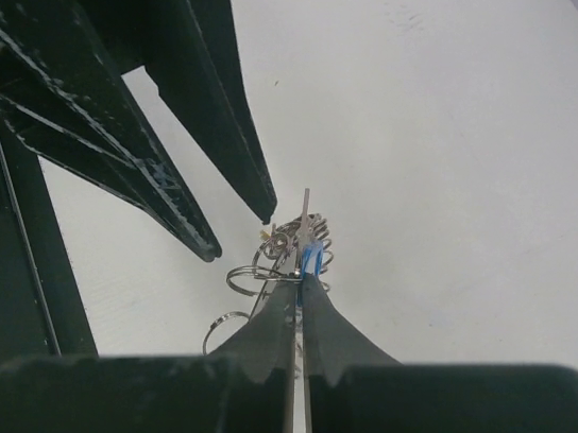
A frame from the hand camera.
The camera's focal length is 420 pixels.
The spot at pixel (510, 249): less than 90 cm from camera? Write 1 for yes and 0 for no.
1
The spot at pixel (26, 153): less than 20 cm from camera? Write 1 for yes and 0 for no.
0
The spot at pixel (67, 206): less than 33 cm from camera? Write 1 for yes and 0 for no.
0
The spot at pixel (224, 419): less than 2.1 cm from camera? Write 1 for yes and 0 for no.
0
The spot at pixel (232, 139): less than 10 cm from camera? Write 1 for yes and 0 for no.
0
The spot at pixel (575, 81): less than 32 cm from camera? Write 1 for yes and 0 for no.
0
